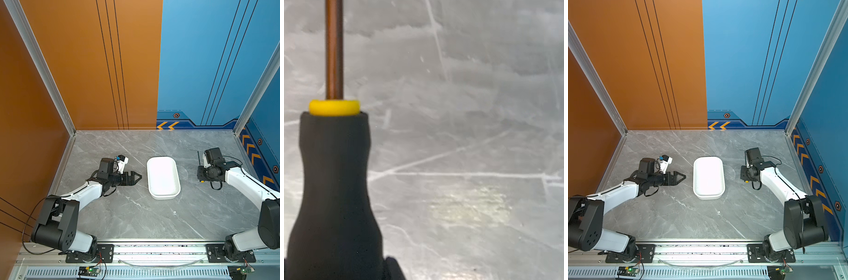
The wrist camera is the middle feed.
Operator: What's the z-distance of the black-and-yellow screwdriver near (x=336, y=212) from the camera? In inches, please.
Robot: It's about 3 in away.
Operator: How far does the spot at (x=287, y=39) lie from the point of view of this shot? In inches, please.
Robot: The camera is 6 in from the spot at (x=287, y=39).
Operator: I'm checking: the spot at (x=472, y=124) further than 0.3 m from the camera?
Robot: Nope
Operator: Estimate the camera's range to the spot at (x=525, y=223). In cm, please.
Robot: That's 19 cm.
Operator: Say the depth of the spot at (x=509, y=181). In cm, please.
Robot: Depth: 18 cm.
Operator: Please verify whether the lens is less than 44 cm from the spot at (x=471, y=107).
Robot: Yep
